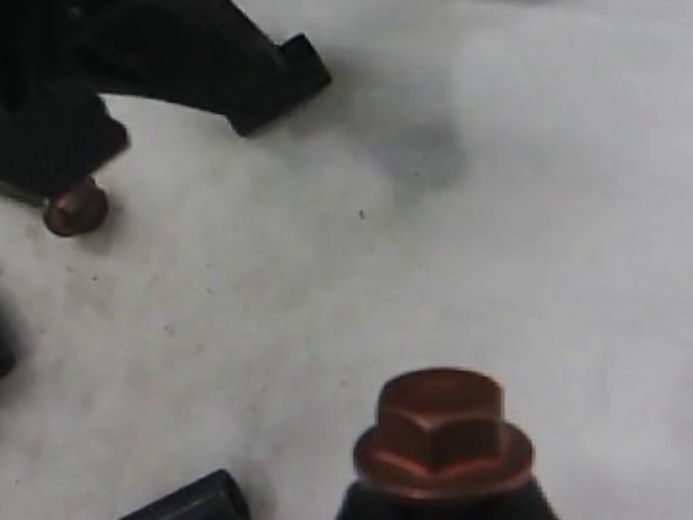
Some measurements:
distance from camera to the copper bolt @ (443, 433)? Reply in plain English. It's 99 mm away.
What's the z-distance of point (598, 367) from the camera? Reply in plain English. Roughly 257 mm.
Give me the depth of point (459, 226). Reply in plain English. Somewhere near 280 mm.
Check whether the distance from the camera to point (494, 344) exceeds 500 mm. Nope.
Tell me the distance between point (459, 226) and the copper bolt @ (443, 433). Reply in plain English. Close to 185 mm.
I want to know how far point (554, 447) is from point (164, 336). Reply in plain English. They're about 118 mm apart.
